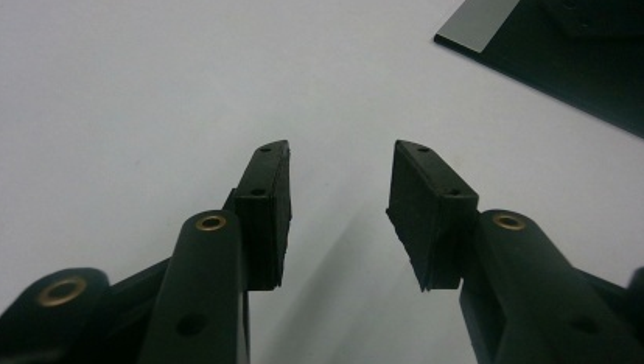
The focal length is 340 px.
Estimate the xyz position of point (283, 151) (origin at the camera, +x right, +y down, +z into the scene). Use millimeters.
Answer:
(-12, -9, 103)

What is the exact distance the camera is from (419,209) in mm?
88

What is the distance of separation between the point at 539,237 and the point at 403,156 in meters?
0.04

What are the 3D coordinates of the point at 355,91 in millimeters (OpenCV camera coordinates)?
(19, -50, 187)

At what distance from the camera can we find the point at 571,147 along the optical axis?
0.17 m

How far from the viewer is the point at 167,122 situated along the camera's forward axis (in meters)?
0.17

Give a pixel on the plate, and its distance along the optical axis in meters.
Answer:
[582,67], 0.193 meters

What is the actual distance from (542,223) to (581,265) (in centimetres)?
2.1

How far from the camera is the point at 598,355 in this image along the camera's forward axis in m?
0.05

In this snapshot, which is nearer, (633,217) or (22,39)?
(633,217)

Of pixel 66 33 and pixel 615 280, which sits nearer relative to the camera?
pixel 615 280

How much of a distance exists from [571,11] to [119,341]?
279 mm

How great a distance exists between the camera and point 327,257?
0.14 metres

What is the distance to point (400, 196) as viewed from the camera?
10.2 centimetres

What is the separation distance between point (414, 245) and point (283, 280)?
0.06m

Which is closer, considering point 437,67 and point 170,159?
point 170,159

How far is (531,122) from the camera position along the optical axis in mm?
180

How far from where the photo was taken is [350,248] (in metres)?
0.14
